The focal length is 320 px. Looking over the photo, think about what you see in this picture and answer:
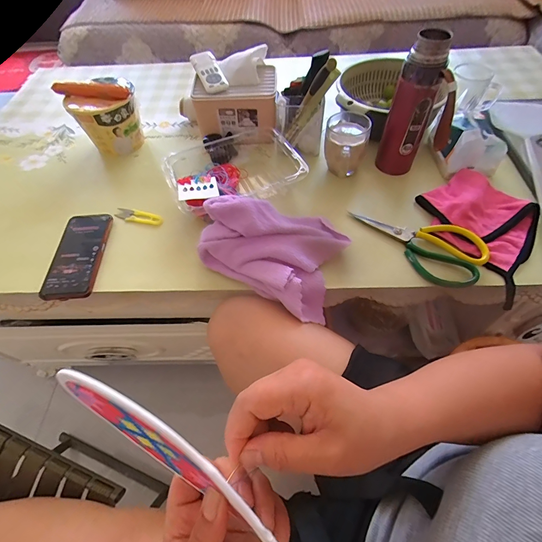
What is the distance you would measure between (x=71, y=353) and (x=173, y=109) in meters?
0.607

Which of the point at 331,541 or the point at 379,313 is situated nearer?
the point at 331,541

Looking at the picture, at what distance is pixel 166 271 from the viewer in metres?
0.514

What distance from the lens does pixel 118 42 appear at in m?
1.223

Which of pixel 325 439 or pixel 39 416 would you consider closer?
pixel 325 439

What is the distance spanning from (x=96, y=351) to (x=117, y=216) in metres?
0.317

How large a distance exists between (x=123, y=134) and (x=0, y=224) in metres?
0.276

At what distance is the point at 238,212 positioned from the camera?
0.450 metres

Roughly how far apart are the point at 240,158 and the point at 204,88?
0.143 m

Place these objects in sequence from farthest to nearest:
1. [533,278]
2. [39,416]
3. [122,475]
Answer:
[39,416]
[122,475]
[533,278]

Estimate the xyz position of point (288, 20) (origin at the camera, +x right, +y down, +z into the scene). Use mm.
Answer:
(69, -978, 1230)

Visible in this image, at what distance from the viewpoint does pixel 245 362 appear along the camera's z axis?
16.67 inches

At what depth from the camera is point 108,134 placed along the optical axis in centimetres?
62.7

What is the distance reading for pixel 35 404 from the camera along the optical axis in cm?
86.1

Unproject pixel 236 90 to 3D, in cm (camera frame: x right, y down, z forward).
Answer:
(-6.7, -35.2, 61.3)

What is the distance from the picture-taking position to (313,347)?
430 mm

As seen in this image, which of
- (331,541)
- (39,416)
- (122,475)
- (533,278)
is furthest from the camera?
(39,416)

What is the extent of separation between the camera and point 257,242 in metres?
0.456

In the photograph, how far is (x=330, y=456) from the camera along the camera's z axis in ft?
0.625

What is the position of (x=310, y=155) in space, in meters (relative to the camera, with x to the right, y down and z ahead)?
(0.080, -0.234, 0.640)

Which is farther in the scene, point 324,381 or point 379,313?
point 379,313

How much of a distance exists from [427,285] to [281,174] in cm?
33.1

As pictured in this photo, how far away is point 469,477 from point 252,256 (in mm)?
336
